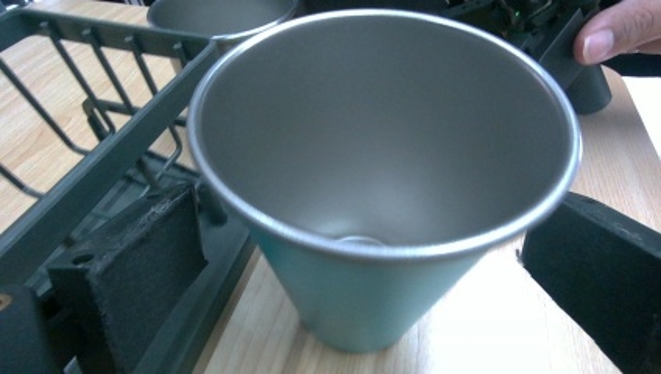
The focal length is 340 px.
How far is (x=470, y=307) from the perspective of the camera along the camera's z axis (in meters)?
0.159

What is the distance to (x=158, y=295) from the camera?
71mm

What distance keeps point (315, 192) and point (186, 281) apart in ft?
0.213

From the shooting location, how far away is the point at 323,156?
0.127 metres

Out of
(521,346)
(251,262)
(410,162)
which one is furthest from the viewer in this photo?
(251,262)

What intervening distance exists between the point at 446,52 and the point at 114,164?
0.096m

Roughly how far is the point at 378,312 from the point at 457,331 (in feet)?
0.298

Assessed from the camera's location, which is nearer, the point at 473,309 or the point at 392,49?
the point at 392,49

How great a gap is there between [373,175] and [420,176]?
0.060ft

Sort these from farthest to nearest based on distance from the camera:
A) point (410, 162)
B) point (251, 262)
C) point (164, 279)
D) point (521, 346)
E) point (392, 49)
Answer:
point (251, 262) → point (521, 346) → point (410, 162) → point (392, 49) → point (164, 279)

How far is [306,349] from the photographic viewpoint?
0.490ft

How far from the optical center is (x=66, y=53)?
5.49 inches

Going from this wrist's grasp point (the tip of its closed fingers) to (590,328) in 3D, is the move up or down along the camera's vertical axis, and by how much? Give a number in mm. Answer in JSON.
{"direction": "down", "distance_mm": 23}

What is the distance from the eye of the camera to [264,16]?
209mm

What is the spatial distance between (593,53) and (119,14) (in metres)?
0.423

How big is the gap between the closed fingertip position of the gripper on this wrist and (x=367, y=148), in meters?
0.027

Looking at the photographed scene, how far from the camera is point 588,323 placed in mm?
73

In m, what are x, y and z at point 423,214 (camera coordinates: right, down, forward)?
(0.036, 0.011, 0.132)

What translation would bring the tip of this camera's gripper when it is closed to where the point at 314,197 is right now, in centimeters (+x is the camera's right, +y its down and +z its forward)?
(-1.6, -0.4, 2.3)

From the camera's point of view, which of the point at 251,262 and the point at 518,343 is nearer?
the point at 518,343

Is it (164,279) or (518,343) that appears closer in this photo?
(164,279)

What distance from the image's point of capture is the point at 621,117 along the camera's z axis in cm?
24.1

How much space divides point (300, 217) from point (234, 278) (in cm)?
5.5

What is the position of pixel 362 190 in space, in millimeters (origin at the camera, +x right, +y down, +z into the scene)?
(13, 1, 140)

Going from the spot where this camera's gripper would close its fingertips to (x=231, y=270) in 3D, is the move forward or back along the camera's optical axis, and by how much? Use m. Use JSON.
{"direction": "forward", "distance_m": 0.048}

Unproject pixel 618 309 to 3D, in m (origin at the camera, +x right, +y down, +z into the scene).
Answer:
(0.057, 0.024, 0.067)

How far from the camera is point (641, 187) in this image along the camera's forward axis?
20.1 cm
